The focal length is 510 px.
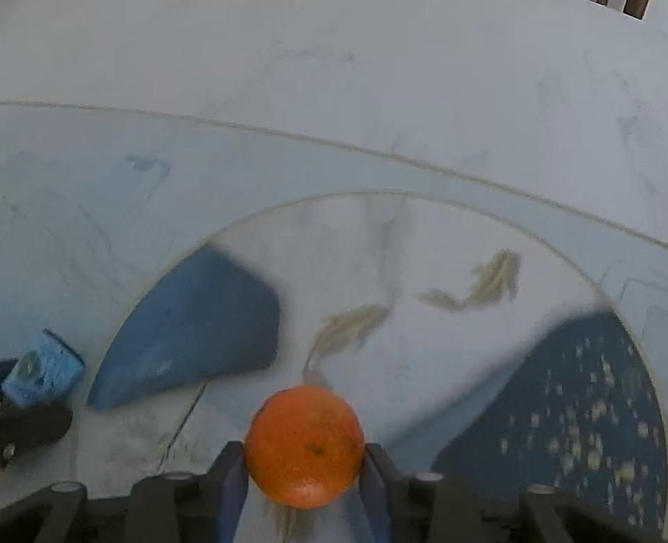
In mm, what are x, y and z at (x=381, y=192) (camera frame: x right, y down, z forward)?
(24, -40, 258)

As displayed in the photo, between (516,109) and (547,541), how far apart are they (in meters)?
0.28

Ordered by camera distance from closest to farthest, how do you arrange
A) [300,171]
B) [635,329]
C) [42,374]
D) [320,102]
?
1. [42,374]
2. [635,329]
3. [300,171]
4. [320,102]

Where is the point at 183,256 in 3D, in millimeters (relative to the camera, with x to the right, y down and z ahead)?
(-71, -8, 239)

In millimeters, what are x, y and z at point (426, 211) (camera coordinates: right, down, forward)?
(45, -30, 250)

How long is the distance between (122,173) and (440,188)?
6.93 inches

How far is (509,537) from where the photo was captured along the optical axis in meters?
0.08

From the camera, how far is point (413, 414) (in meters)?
0.19

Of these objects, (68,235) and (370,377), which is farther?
(68,235)

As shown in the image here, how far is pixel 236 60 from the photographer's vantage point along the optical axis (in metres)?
0.34

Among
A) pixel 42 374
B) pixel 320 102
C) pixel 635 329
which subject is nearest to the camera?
pixel 42 374

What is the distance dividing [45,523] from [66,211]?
0.23m

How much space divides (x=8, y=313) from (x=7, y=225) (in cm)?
6.7

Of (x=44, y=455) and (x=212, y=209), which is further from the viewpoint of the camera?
(x=212, y=209)

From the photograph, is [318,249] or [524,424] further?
[318,249]

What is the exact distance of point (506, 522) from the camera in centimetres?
8.2

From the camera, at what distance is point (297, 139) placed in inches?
11.16

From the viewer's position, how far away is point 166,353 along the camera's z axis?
21.0 cm

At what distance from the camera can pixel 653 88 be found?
12.63 inches

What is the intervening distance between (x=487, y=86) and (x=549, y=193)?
0.316 ft

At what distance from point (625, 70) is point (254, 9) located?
29.6cm

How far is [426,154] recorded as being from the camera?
273 millimetres

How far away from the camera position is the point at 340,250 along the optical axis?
0.24 metres
